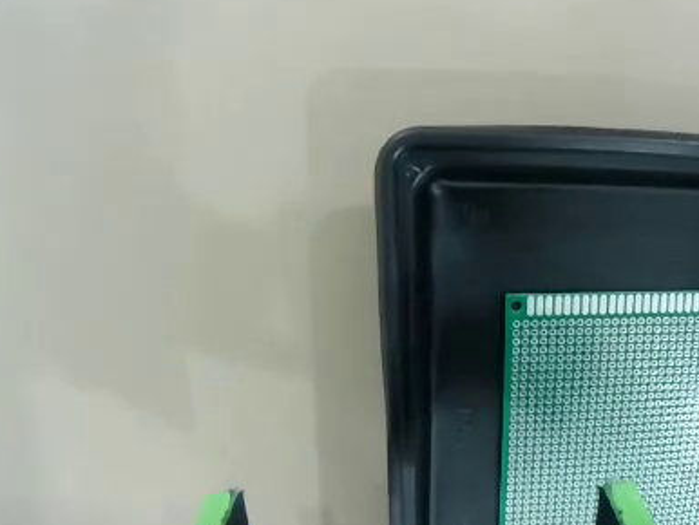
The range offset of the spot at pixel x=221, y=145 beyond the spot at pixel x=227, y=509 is 3.9cm.
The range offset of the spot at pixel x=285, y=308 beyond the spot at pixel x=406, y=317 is 3.3cm.
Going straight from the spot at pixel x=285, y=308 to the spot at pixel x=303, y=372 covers 1.9cm.
